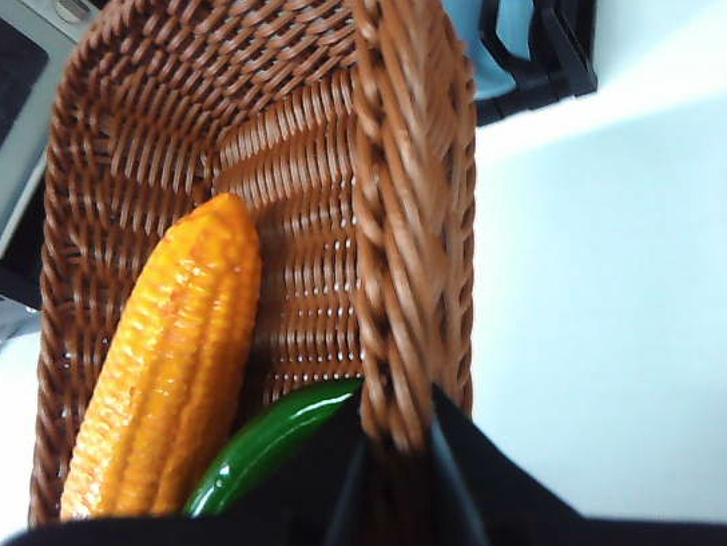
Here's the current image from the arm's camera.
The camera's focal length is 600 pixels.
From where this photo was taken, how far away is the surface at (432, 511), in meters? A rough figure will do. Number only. 0.11
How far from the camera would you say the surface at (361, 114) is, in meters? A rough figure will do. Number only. 0.12
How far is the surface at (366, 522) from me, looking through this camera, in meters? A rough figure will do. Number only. 0.11
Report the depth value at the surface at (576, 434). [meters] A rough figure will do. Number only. 0.33
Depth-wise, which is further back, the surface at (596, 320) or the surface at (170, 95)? surface at (596, 320)
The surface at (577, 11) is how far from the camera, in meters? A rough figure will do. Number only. 0.43
